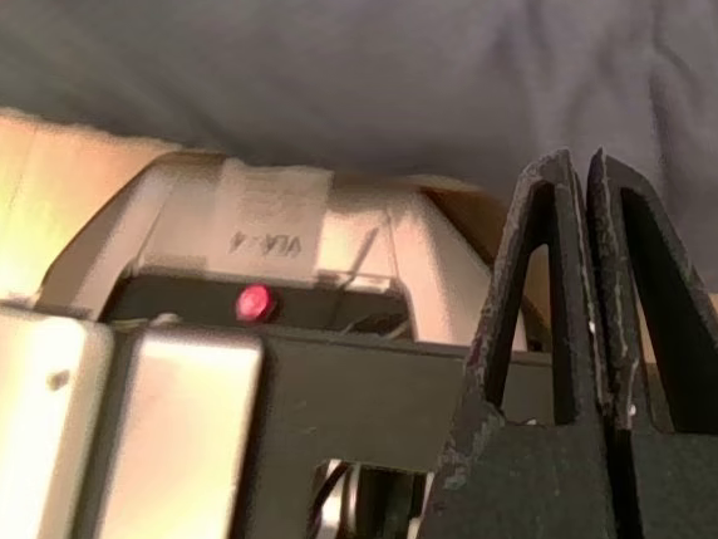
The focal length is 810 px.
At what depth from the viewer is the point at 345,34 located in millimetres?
372

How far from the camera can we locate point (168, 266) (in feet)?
2.305

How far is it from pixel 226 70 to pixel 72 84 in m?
0.140

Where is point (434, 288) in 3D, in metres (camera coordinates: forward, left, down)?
(0.610, -0.058, 0.014)

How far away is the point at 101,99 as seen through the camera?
543 millimetres

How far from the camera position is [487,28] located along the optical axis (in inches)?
13.27

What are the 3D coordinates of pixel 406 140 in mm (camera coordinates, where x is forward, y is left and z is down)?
(439, -26, -70)

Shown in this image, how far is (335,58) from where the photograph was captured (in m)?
0.388

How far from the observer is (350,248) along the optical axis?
0.637m

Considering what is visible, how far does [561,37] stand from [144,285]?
0.474 metres

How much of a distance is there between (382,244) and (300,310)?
0.274ft

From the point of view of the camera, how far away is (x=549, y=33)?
12.81 inches

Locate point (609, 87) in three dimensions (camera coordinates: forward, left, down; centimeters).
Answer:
(32.6, -10.5, -7.7)

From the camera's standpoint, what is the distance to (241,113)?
494 millimetres

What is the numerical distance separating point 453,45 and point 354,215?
303mm

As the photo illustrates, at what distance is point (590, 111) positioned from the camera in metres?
0.348

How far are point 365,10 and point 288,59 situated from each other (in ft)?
0.197
